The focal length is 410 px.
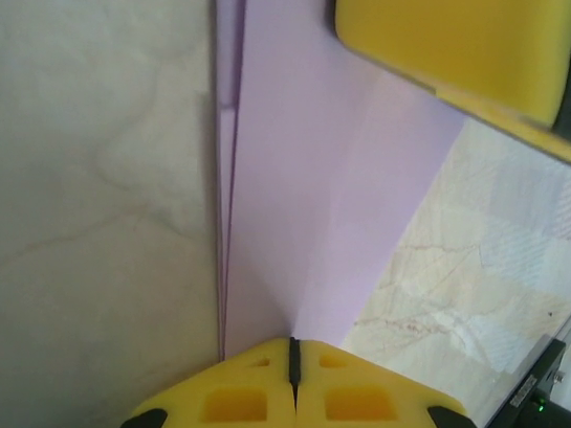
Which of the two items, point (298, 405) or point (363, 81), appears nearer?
point (298, 405)

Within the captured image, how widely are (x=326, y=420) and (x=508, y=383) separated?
29.5cm

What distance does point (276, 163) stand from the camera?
7.6 cm

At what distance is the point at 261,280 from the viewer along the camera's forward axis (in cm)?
8.3

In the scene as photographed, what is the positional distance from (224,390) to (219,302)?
0.015m

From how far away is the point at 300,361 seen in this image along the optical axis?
7.9 centimetres

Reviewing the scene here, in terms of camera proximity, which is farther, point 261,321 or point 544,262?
point 544,262

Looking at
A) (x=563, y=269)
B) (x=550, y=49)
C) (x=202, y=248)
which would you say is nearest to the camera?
(x=550, y=49)

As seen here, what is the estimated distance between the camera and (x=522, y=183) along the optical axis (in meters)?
0.179

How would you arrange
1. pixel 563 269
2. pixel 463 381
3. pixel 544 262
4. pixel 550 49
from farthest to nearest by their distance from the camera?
1. pixel 563 269
2. pixel 544 262
3. pixel 463 381
4. pixel 550 49

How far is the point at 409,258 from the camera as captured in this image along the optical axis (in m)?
0.125

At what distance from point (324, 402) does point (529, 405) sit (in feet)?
1.077

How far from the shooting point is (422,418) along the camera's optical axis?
2.40 inches

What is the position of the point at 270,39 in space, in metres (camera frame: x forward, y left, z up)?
(0.067, 0.002, 0.029)

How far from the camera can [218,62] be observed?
0.203 ft

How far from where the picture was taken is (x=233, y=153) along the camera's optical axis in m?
0.069

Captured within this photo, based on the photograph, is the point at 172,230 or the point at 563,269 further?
the point at 563,269

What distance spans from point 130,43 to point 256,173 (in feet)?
0.097

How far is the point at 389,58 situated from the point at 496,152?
0.102 metres

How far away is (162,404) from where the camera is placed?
66mm

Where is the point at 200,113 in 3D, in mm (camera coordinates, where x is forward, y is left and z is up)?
(62, 13, 15)

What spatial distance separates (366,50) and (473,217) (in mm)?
102

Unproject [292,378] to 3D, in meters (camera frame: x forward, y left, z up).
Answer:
(0.073, -0.001, -0.029)
